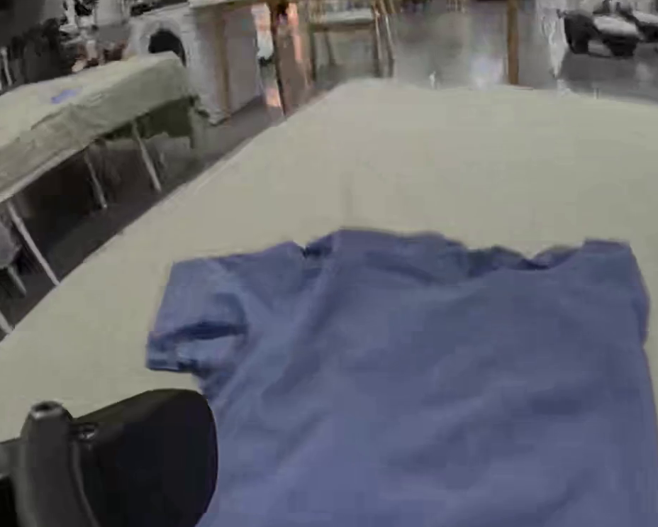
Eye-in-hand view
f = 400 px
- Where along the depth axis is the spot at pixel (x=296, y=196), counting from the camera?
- 593 millimetres
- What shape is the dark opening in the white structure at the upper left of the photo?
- Arched
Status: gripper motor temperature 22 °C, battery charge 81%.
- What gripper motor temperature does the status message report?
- 22 °C
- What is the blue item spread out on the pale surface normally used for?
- Wearing on the upper body
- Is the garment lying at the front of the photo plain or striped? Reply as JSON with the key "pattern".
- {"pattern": "plain"}
